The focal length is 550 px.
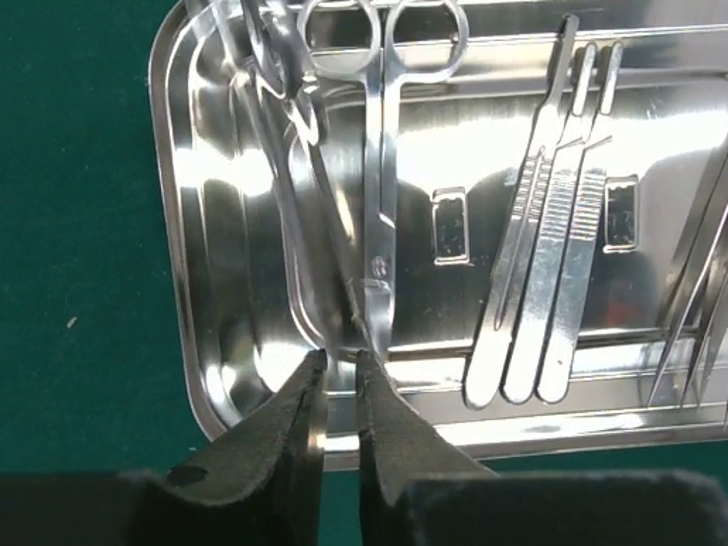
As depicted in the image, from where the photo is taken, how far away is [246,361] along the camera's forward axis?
0.199 m

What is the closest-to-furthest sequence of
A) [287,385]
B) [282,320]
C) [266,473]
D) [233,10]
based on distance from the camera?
[266,473] → [287,385] → [233,10] → [282,320]

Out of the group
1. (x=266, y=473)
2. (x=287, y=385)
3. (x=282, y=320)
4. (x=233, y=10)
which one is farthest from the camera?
(x=282, y=320)

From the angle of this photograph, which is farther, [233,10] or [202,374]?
[202,374]

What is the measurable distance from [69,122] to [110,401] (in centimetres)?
9.9

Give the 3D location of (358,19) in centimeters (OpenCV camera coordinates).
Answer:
(-0.2, -8.1, 17.4)

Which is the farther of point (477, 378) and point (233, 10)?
point (477, 378)

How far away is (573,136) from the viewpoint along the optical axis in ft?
0.600

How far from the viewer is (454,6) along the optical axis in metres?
0.175

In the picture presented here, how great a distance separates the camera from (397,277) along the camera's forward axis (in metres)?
0.193

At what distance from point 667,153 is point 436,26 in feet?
0.296

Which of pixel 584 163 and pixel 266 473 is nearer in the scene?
pixel 266 473

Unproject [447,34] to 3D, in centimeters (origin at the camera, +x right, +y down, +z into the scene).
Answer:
(2.7, -7.7, 17.7)

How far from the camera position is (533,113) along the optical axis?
0.182 meters

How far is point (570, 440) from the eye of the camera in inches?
7.99

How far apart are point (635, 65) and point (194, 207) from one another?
0.509 feet

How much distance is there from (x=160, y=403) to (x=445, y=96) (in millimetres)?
148

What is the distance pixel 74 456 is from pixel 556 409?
179 millimetres

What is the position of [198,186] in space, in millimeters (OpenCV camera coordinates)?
(-56, -29, 186)

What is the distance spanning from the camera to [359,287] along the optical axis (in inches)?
7.58

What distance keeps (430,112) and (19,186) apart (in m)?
0.141

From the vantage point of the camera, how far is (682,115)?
18.3cm

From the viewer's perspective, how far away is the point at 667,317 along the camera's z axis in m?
0.196
